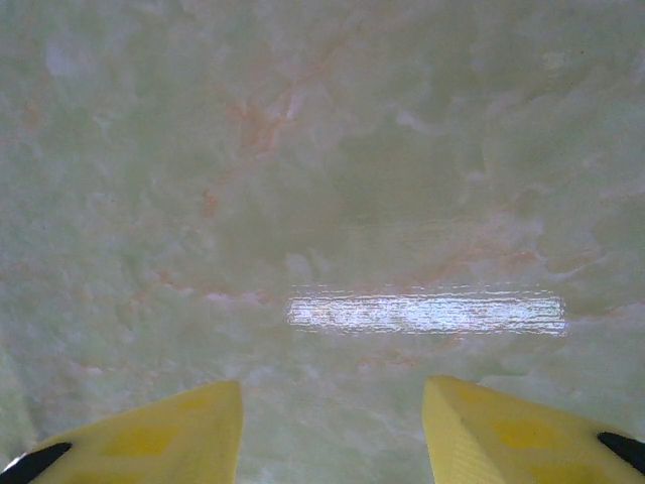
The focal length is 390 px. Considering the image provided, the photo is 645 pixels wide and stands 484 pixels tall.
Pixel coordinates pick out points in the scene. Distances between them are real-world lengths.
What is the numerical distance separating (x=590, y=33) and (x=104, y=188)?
0.778 feet

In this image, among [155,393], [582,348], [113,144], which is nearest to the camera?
[582,348]

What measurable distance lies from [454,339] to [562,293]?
51mm

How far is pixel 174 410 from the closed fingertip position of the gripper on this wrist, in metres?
0.036

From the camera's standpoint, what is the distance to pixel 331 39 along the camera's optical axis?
6.04 inches

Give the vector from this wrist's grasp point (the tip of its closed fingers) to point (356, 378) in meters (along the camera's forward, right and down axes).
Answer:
(0.121, 0.015, 0.038)

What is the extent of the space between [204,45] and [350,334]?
0.503ft

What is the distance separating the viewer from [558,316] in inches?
6.47

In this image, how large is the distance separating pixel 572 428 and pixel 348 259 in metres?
0.128

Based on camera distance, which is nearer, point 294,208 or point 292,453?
point 294,208

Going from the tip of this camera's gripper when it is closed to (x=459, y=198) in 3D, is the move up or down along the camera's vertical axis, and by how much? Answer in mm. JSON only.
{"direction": "up", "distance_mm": 55}

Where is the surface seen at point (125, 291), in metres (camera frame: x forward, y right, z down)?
(0.252, -0.129, 0.032)

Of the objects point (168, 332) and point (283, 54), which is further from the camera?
point (168, 332)

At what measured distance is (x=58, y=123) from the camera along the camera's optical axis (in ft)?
0.712

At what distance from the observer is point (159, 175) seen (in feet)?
0.678

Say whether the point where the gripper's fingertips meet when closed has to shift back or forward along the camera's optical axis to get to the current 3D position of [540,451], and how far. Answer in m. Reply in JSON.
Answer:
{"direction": "back", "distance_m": 0.033}

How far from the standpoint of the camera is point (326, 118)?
16.6cm

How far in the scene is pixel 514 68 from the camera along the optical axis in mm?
137

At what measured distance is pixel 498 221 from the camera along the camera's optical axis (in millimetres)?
158

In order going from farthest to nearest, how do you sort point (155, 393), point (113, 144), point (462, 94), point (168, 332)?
point (155, 393) → point (168, 332) → point (113, 144) → point (462, 94)

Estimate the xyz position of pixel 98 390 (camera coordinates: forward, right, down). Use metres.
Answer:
(0.309, -0.180, 0.118)

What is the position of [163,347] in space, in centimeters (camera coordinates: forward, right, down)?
(26.0, -10.8, 7.0)

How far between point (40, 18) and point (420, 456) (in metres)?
0.306

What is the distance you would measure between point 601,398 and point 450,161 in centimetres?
12.5

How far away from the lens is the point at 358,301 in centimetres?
19.5

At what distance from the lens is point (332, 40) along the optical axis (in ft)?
0.503

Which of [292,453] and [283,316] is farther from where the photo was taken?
[292,453]
